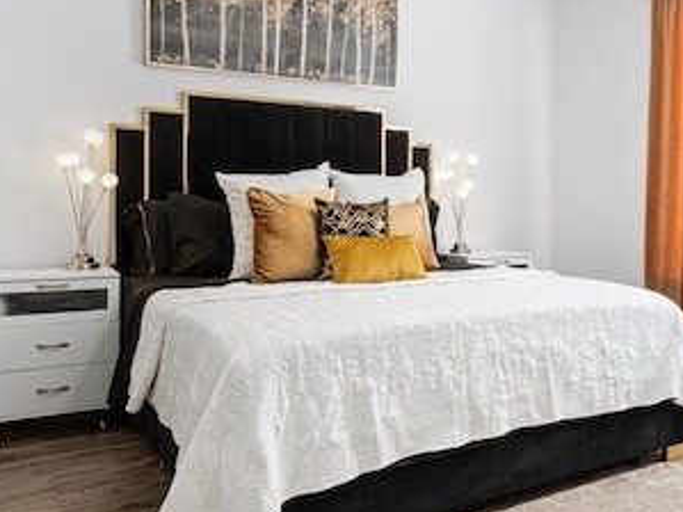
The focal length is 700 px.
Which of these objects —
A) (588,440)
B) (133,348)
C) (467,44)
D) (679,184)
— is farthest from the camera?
(467,44)

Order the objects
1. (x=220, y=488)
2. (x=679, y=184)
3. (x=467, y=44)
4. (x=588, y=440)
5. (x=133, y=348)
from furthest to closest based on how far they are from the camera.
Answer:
(x=467, y=44)
(x=679, y=184)
(x=133, y=348)
(x=588, y=440)
(x=220, y=488)

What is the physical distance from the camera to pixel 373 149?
4317mm

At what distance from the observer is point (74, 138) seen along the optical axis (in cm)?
370

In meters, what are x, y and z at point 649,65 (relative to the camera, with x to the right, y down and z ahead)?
(1.97, -1.22, 4.17)

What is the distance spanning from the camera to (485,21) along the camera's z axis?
474 centimetres

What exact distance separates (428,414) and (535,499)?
0.63m

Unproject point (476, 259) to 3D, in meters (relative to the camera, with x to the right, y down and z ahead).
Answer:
(0.83, 0.02, 4.19)

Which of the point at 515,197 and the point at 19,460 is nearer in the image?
the point at 19,460

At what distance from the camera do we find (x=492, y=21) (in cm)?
477

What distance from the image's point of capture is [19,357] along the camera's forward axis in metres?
3.24

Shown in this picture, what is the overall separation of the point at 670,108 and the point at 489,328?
8.36ft

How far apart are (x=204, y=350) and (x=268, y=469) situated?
454 mm

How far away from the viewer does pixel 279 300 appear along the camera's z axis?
2.61m

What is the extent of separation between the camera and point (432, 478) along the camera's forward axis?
220cm

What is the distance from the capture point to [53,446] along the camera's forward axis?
322 cm

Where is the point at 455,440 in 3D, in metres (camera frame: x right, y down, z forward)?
(0.36, 0.56, 2.16)

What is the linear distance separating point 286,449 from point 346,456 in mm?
178

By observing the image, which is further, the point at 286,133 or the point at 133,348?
the point at 286,133

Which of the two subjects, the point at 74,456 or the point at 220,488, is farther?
the point at 74,456

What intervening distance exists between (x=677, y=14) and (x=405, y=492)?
3325 mm

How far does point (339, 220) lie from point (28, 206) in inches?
59.5

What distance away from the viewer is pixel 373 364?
2.06m
